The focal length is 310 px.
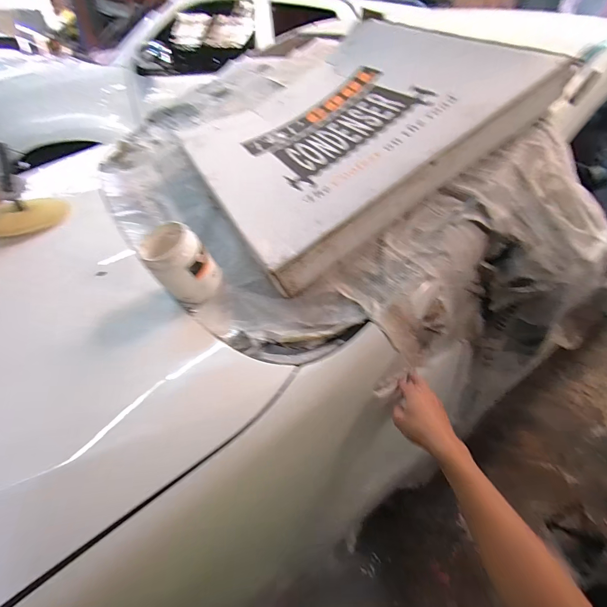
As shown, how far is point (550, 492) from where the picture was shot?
4.850 ft

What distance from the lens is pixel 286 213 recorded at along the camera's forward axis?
0.662 meters

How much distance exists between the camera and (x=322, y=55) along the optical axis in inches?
44.24

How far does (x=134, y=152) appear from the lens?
45.46 inches

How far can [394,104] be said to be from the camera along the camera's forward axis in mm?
770

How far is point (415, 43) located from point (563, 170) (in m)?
0.532

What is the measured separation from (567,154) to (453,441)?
0.642 metres

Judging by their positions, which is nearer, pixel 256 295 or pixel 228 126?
pixel 256 295

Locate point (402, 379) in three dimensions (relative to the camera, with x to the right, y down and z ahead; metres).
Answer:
(0.188, 0.144, 0.597)

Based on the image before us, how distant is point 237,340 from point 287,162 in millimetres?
473

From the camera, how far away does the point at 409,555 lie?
1302 millimetres

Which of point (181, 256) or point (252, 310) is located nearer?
point (181, 256)

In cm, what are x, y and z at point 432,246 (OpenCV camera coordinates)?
(23.6, -10.4, 57.2)

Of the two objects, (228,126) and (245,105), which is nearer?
(228,126)

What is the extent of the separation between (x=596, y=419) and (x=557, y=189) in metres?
1.992

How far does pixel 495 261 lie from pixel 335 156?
16.37 inches

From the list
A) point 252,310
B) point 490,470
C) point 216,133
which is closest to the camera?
point 252,310

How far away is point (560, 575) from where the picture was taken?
32.2 centimetres

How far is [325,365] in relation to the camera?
1.753 ft

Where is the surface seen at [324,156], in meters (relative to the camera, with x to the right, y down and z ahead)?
(0.050, -0.350, 0.746)

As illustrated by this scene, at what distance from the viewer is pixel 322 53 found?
113.3 centimetres

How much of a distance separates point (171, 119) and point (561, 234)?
143.6 centimetres

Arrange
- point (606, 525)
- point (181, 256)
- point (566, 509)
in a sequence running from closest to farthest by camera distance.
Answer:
point (181, 256) → point (606, 525) → point (566, 509)
